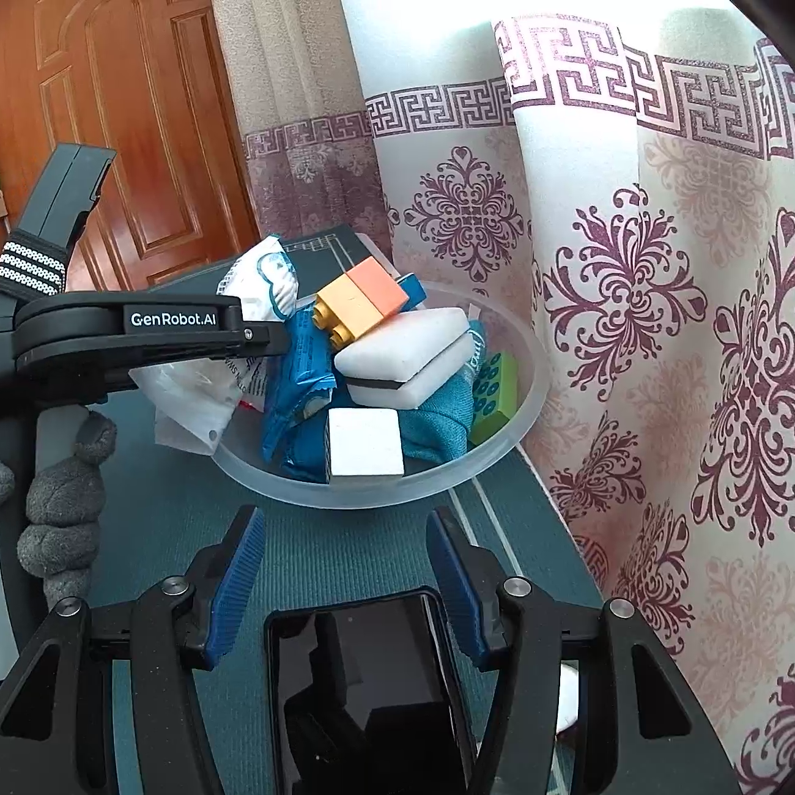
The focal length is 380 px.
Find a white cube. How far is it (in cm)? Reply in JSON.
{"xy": [364, 444], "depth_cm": 15.7}
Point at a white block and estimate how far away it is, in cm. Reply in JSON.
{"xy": [404, 355], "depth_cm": 16.6}
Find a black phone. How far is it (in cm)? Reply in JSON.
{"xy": [366, 673], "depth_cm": 12.1}
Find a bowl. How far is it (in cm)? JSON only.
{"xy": [372, 489], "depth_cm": 15.7}
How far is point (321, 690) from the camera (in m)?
0.118
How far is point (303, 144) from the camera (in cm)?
49.2
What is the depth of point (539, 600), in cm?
6.8
